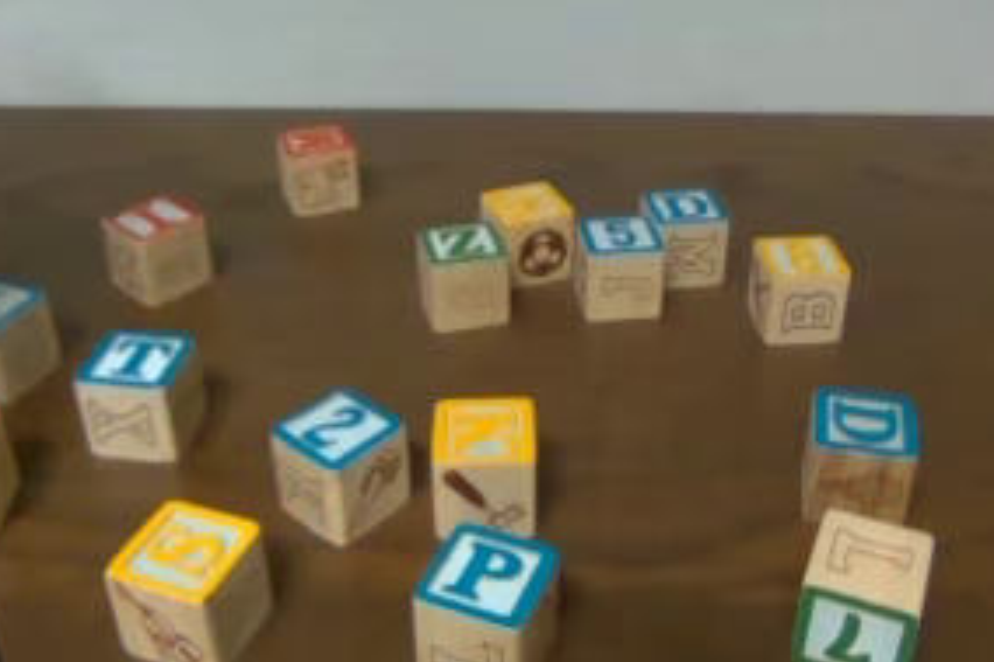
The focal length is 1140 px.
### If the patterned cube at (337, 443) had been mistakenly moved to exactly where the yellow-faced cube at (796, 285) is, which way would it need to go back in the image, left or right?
left

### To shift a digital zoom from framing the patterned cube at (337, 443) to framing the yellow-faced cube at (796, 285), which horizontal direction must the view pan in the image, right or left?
right

